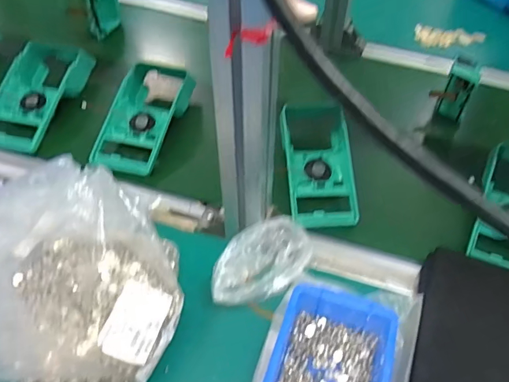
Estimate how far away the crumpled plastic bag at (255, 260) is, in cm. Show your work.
Opposite edges: (211, 288), (309, 239)
True span: about 11.2 cm
Span in pixels = sqrt((309 - 211)^2 + (288 - 239)^2) = 110 px
Focal length: about 430 px
Distance = focal length * true span / span in pixels = 430 * 11.2 / 110 = 43.8 cm
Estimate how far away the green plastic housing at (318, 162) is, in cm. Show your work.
Opposite edges: (311, 106), (327, 228)
True span: about 15.7 cm
Span in pixels = sqrt((327 - 311)^2 + (228 - 106)^2) = 123 px
Distance = focal length * true span / span in pixels = 430 * 15.7 / 123 = 54.9 cm
